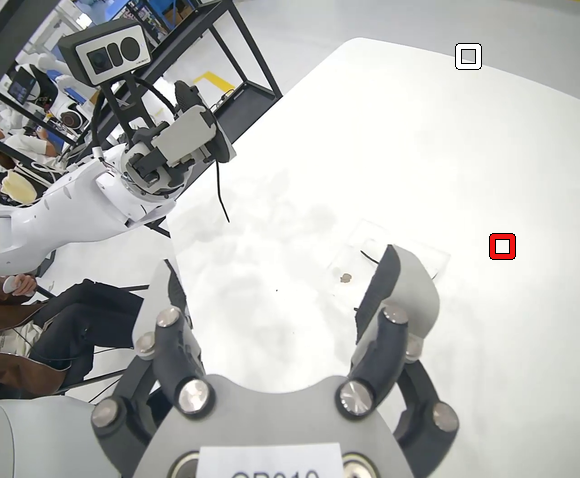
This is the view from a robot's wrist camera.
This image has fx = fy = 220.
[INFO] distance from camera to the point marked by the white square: 1052 mm
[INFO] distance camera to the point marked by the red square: 205 mm
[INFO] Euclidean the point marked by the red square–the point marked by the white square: 1485 mm
